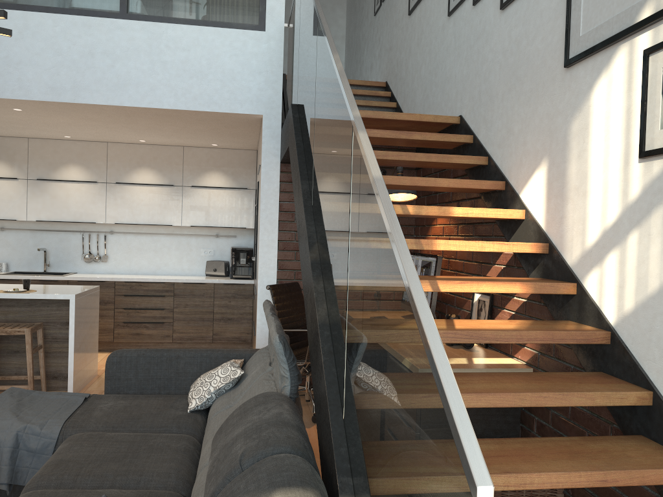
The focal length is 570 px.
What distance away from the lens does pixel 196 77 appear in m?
4.77

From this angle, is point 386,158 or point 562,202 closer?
point 562,202

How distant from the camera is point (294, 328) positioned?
15.2 ft

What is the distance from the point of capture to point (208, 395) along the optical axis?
10.4 ft

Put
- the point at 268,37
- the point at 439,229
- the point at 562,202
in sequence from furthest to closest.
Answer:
1. the point at 268,37
2. the point at 439,229
3. the point at 562,202

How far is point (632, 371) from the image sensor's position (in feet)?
7.16

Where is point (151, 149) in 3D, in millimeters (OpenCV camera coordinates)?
(-2113, -1165, 6728)

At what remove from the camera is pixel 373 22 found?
6996 mm

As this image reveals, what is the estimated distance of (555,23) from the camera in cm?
282

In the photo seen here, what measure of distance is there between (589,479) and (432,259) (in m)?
2.42

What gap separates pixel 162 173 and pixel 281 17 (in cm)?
268

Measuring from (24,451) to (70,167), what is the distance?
4.55 meters

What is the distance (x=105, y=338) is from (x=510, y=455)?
5.56m

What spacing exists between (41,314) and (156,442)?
2748 mm

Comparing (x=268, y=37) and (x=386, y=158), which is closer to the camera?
(x=386, y=158)

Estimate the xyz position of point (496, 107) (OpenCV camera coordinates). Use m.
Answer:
(1.00, -0.85, 3.46)

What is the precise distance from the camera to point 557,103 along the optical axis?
9.12ft

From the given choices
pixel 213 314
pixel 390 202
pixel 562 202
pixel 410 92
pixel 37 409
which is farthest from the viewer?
pixel 213 314

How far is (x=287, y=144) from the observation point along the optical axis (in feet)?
13.2

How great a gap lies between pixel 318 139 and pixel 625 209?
133cm

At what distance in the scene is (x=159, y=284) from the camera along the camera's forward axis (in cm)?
653

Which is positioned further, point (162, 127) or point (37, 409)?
point (162, 127)

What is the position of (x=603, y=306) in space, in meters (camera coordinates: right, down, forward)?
(1.13, 0.24, 2.38)
